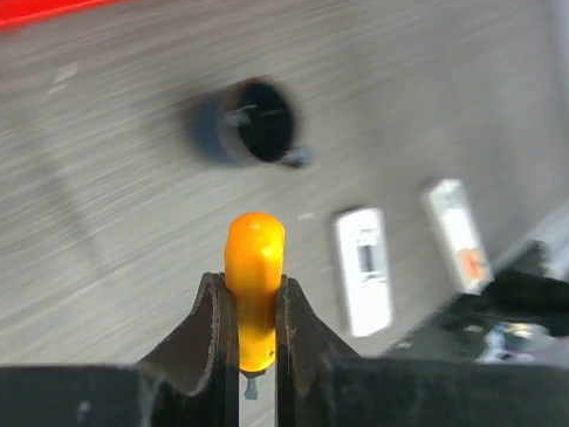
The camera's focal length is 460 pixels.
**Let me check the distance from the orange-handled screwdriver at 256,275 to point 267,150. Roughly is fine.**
Roughly 10 in.

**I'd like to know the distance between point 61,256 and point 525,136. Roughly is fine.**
Somewhere around 23 in.

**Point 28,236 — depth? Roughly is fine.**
Around 13 in.

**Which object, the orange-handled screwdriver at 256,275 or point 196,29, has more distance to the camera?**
Point 196,29 is the more distant one.

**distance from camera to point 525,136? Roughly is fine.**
It's about 25 in away.

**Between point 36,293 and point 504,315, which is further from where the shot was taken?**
Point 504,315.

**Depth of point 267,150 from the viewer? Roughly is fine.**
That's 14 in.

